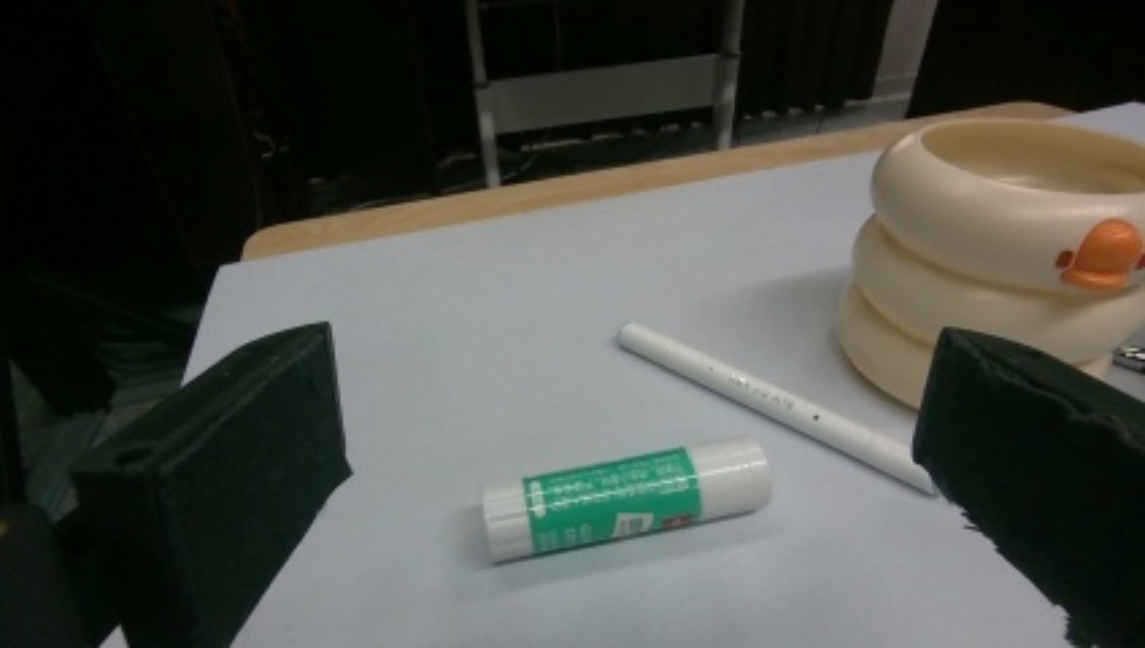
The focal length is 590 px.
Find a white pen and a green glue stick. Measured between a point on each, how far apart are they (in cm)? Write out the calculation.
White pen: at (776, 403), depth ≈ 23.9 cm
Green glue stick: at (662, 492), depth ≈ 19.2 cm
Offset in the image plane ≈ 5.8 cm
Depth offset = 23.9 - 19.2 = 4.7 cm
Distance = sqrt(offset in the image plane^2 + depth offset^2) = sqrt(5.8^2 + 4.7^2) = 7.5 cm
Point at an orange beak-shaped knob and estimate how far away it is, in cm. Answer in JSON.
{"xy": [1108, 257], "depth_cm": 17.7}
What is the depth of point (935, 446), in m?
0.084
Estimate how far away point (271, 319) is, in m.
0.322
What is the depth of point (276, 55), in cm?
166.2
